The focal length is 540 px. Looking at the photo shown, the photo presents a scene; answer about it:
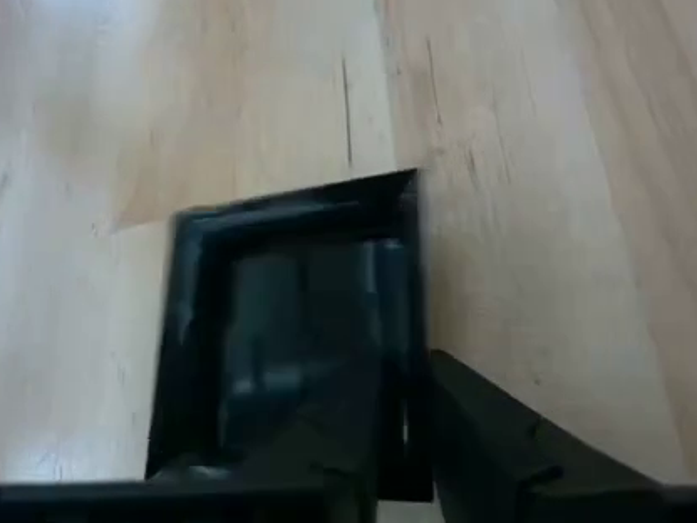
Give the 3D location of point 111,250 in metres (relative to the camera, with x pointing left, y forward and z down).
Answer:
(0.070, 0.160, -0.003)

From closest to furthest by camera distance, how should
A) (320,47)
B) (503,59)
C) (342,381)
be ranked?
(342,381)
(503,59)
(320,47)

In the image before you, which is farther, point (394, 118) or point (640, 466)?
point (394, 118)

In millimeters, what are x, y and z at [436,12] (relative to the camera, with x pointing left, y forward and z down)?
(-23, 141, -64)

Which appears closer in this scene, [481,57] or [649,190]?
[649,190]

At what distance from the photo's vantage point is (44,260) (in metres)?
0.17

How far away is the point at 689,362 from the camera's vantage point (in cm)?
9.3

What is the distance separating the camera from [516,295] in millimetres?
109

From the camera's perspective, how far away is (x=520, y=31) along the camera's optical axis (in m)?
0.13

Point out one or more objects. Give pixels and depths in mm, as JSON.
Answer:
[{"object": "small black square plate", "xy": [292, 347], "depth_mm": 112}]

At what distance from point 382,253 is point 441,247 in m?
0.01

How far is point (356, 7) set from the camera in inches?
6.02

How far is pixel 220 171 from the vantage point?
15.3cm

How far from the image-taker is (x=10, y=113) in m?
0.20

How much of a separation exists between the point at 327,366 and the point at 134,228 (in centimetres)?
8.4

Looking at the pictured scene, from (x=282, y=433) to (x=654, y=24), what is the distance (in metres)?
0.11

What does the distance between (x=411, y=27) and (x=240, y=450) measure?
0.365 ft

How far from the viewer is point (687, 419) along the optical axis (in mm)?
91
